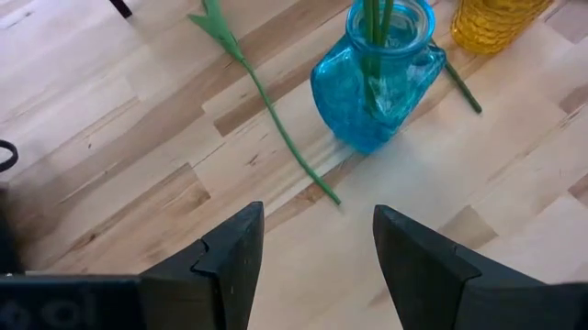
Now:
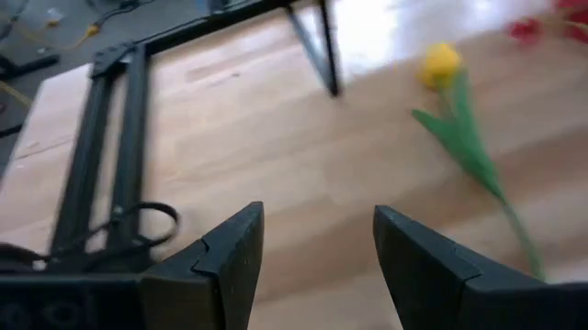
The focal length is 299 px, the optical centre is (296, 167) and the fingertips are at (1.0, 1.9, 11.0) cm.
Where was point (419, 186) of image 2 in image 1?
[197, 70]
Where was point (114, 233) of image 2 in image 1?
out of view
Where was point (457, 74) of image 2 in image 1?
out of view
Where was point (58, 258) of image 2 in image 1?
out of view
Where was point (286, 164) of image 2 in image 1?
[99, 81]
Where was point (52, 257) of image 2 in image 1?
out of view
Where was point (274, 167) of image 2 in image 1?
[89, 87]
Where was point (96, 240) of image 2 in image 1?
out of view
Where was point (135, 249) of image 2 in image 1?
out of view
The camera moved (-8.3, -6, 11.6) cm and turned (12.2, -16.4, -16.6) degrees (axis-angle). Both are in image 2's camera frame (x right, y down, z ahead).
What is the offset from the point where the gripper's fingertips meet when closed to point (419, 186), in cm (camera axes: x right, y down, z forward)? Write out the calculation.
Match in image 1: (197, 70)
Lens distortion: small
Corrected for the turn = (197, 70) rotated by (-12.2, 16.4, 16.6) degrees = (308, 129)
Disparity in x = 308 - 419 = -111 px
Pixels from centre = 308 - 296 = 12 px
Depth = (focal length · move right - pixels from centre · move ahead) / disparity = (299 · (-8.3) - 12 · 11.6) / (-111) = (-2481.7 - 139.2) / (-111) = -2620.9 / (-111) = 23.6 cm
Right of the camera = (x - centre x) · depth / focal length = (419 - 296) · 23.6 / 299 = 9.7 cm
Down from the camera = (y - centre y) · depth / focal length = (186 - 167) · 23.6 / 299 = 1.5 cm
Offset = (right, down, depth) - fingertips = (9.7, 1.5, 23.6) - (1.0, 1.9, 11.0) = (8.7, -0.4, 12.6) cm
Between the fingers? no
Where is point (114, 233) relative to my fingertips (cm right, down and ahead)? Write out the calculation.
Match in image 1: out of view, so can't triangulate
Depth ≈ 25.5 cm
Right of the camera ≈ -15.7 cm
Down from the camera ≈ 5.7 cm
Offset = (right, down, depth) - fingertips = (-15.7, 5.7, 25.5) - (1.0, 1.9, 11.0) = (-16.7, 3.8, 14.5) cm
Between the fingers? no
